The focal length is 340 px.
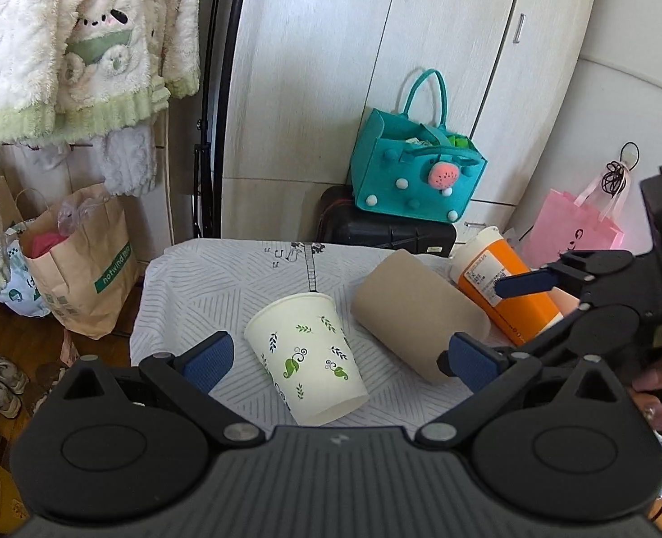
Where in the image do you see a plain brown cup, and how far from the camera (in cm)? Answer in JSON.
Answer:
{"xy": [417, 314], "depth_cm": 25.0}

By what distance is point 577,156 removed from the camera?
843 mm

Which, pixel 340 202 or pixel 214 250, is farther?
pixel 340 202

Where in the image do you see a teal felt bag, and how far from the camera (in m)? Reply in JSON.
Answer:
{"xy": [417, 172], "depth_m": 0.706}

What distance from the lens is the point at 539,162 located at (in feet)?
3.323

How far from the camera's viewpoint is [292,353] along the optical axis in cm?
20.9

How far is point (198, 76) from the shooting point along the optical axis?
59.2 centimetres

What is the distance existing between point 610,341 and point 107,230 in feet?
3.142

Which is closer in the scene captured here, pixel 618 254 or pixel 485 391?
pixel 485 391

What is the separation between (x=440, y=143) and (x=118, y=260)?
0.871 meters

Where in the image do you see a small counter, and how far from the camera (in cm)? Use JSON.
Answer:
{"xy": [189, 271], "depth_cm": 30.2}

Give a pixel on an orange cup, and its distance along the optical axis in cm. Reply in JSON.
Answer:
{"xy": [521, 313], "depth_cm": 30.0}

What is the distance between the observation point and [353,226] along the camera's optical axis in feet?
2.546

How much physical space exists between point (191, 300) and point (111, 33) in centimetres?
39.7

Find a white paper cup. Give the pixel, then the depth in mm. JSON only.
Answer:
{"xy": [307, 350], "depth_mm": 209}

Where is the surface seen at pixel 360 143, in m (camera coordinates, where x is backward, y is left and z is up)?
(-0.777, -0.071, 0.306)

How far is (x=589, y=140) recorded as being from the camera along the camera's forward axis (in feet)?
2.570

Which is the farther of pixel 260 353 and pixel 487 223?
pixel 487 223

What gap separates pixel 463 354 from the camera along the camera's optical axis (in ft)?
0.411

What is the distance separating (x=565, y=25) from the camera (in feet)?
2.104

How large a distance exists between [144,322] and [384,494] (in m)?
0.255

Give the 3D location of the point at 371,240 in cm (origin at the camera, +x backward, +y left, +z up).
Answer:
(-79.2, -9.6, 6.8)
